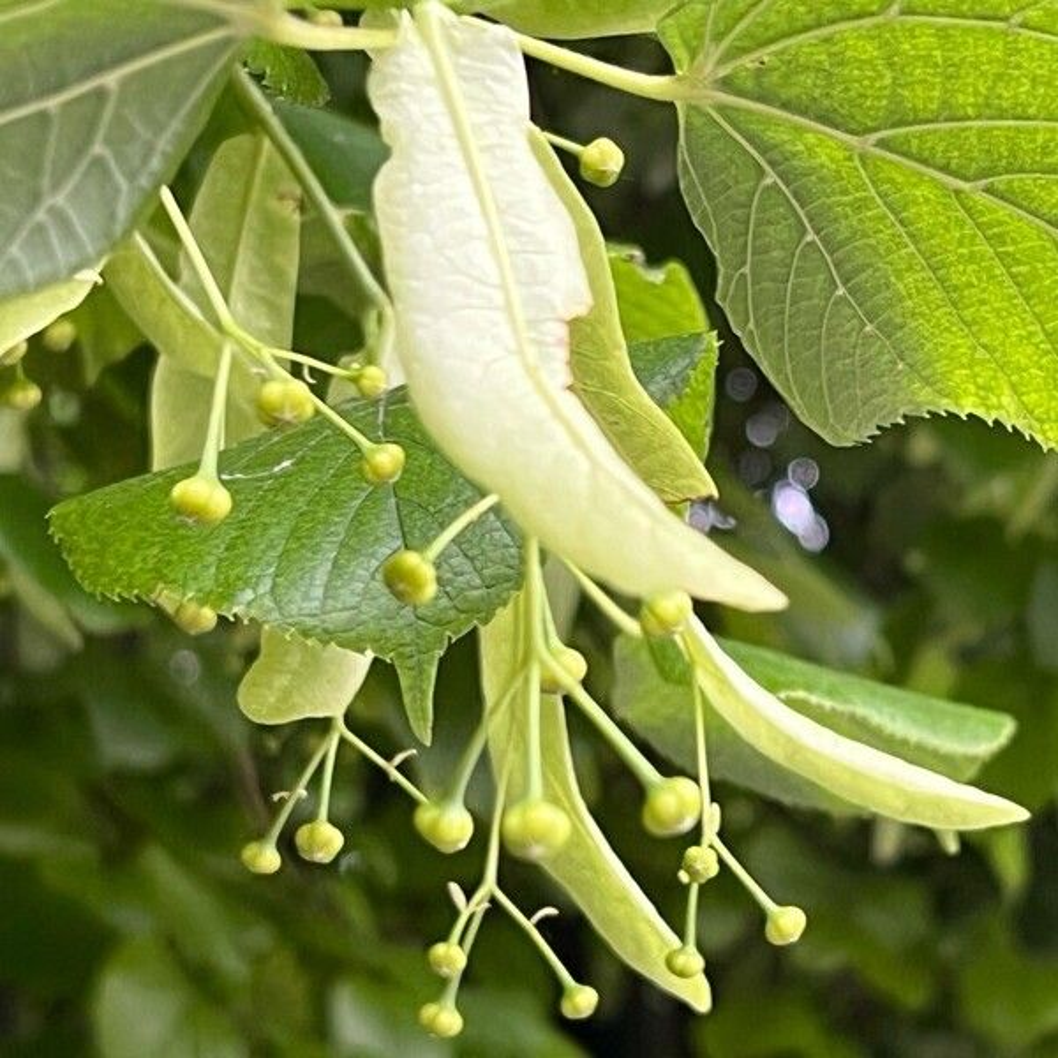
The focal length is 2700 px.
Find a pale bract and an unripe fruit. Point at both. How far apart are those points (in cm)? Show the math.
Pale bract: pixel (512, 312), depth ≈ 26.7 cm
Unripe fruit: pixel (535, 829), depth ≈ 28.3 cm
Offset in the image plane ≈ 5.3 cm
Depth offset = 28.3 − 26.7 = 1.6 cm
Straight-line distance = √(offset in the image plane² + depth offset²) = √(5.3² + 1.6²) = 5.5 cm
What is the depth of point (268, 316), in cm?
40.3
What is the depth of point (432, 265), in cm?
26.7
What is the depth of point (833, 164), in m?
0.343
